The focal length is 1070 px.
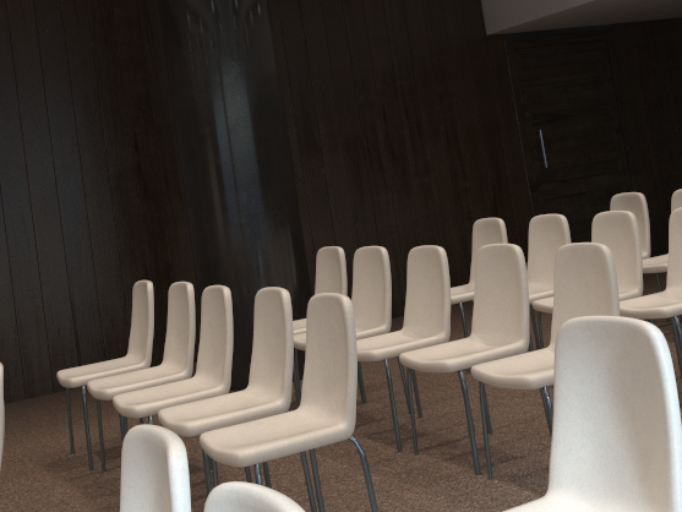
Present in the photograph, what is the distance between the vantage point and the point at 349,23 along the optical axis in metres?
9.61

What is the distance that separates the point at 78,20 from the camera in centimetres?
850

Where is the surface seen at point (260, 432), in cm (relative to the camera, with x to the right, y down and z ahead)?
(-29, 62, 400)

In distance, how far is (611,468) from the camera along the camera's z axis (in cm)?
265

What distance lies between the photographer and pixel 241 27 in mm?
7255

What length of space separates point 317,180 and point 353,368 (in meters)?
5.71

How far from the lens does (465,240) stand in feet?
33.3

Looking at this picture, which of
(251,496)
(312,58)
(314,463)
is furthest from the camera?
(312,58)

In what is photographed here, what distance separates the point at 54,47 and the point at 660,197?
6.35 m

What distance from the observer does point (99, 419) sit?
5.71m

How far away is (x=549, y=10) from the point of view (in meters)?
9.39

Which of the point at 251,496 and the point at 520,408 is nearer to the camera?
the point at 251,496

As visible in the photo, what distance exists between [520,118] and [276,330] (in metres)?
6.36

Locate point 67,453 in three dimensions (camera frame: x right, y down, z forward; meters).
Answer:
(-1.55, 1.10, 6.29)

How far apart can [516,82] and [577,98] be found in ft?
2.54

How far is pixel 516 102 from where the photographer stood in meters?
10.4

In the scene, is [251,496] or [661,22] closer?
[251,496]

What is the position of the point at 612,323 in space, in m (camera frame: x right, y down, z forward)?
(0.64, 0.15, 2.61)

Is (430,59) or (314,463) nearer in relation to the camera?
(314,463)

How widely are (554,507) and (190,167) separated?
509cm

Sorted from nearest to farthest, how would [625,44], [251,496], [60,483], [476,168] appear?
[251,496] → [60,483] → [476,168] → [625,44]

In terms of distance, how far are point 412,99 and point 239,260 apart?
325 centimetres

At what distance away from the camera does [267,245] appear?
7346 millimetres
